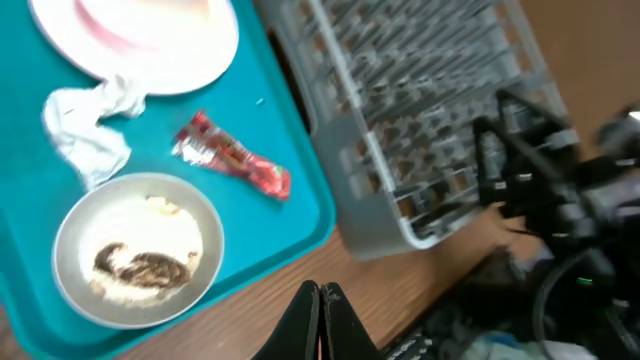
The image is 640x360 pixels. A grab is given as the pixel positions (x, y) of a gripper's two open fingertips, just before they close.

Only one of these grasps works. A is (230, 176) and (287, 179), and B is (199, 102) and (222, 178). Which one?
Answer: B

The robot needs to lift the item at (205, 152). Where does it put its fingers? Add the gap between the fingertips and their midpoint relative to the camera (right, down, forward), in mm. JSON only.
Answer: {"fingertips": [[234, 185], [236, 136]], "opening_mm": 53, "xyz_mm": [-89, -21, 338]}

